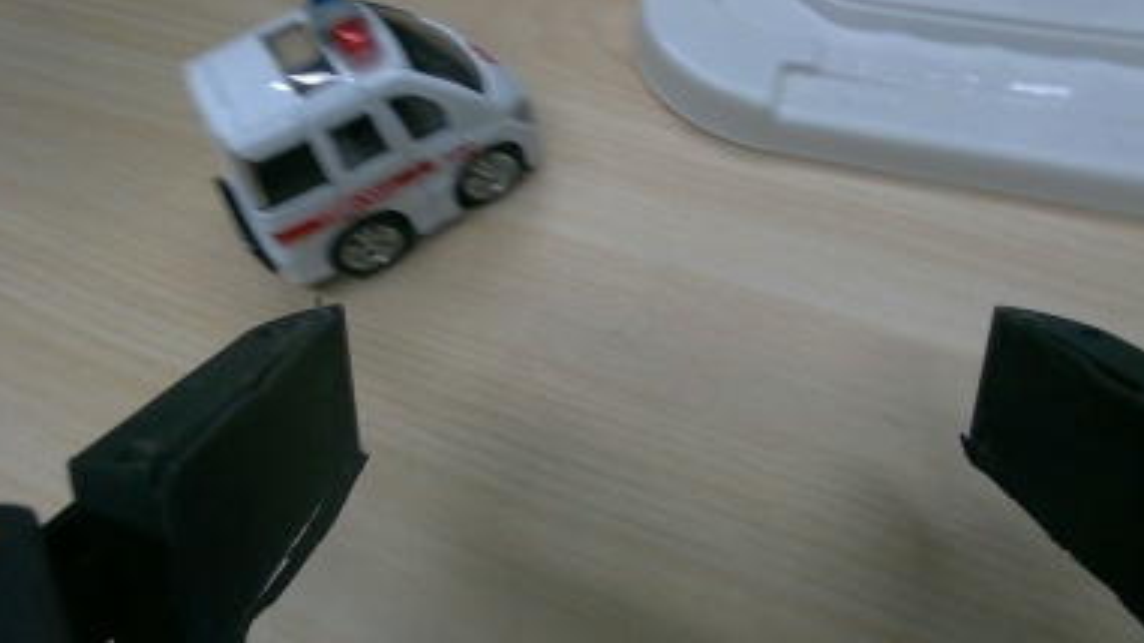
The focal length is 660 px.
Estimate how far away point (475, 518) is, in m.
0.110
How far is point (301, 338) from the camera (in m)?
0.071
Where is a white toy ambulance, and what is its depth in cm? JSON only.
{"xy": [364, 115], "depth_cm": 11.4}
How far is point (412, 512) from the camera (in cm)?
11.1
